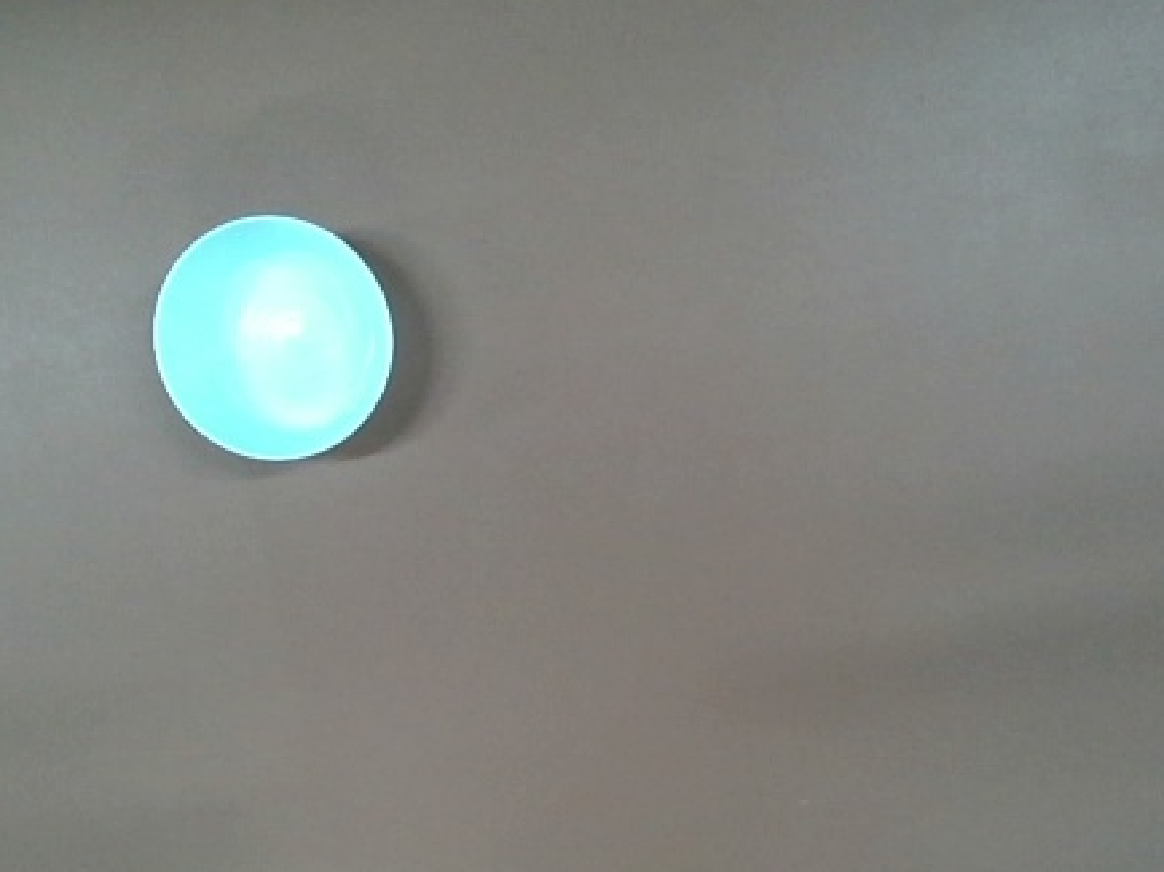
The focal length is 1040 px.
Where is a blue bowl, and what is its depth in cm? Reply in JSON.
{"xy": [272, 334], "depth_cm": 55.4}
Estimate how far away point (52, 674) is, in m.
0.60
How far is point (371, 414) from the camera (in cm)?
56.4
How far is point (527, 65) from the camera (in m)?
0.53
